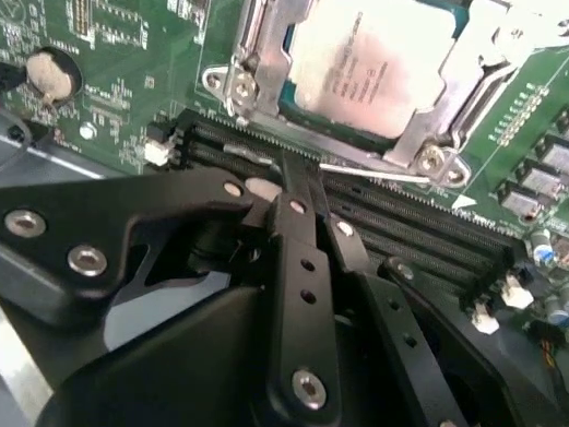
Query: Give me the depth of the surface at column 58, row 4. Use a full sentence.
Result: The distance from the camera to the surface at column 58, row 4 is 0.153 m.
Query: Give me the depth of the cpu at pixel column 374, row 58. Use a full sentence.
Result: The distance from the camera to the cpu at pixel column 374, row 58 is 0.131 m.
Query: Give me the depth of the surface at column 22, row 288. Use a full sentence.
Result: The distance from the camera to the surface at column 22, row 288 is 0.068 m.
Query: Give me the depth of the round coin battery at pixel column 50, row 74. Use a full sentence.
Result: The distance from the camera to the round coin battery at pixel column 50, row 74 is 0.167 m.
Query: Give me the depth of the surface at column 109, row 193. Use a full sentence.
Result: The distance from the camera to the surface at column 109, row 193 is 0.090 m.
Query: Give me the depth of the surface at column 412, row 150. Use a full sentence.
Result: The distance from the camera to the surface at column 412, row 150 is 0.149 m.
